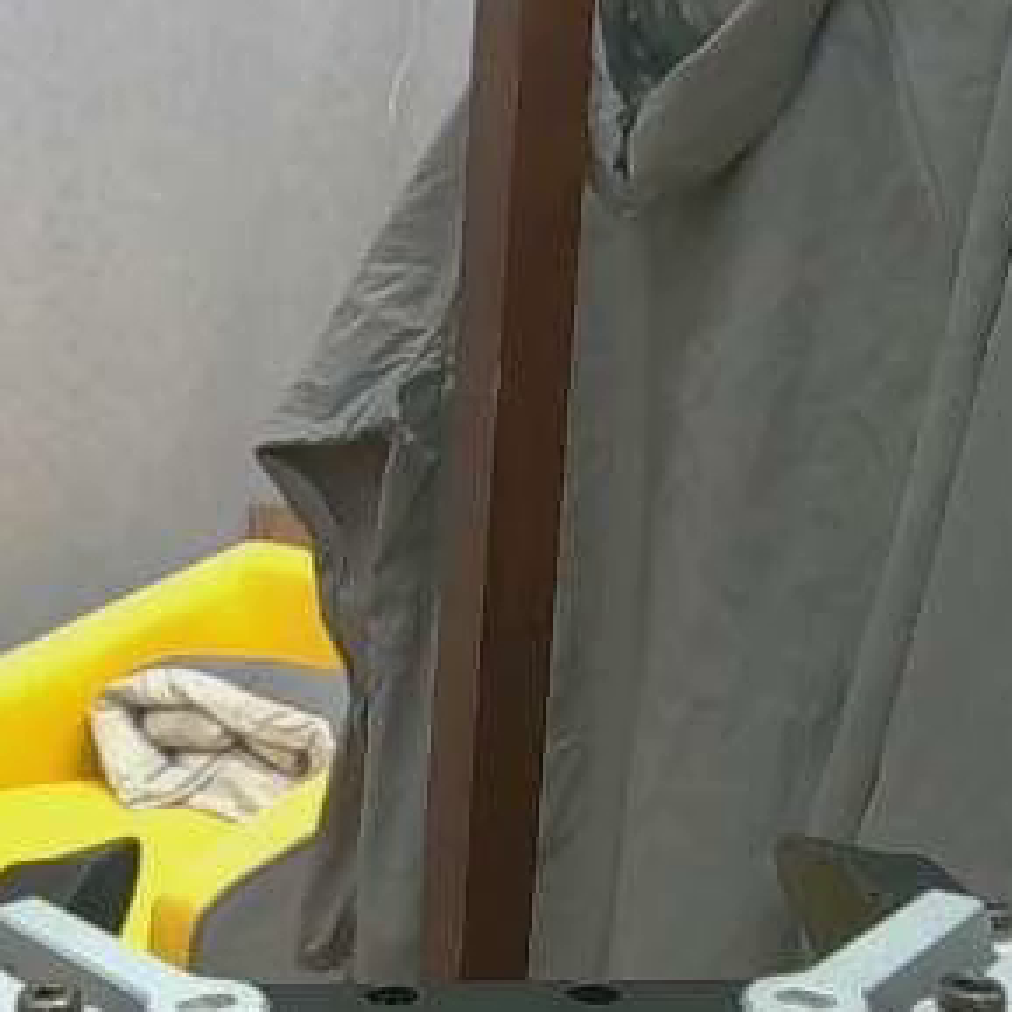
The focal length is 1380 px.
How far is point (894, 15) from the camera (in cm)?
46.0
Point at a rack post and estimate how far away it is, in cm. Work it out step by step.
Location: (520, 162)
Edges: (460, 330), (568, 337)
Span in pixels = √((568 − 460)² + (337 − 330)²) = 108 px
True span ≈ 4.4 cm
Depth = focal length × true span / span in pixels = 1380 × 4.4 / 108 = 56.2 cm
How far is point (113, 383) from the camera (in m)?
2.425
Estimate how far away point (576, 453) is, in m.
0.606
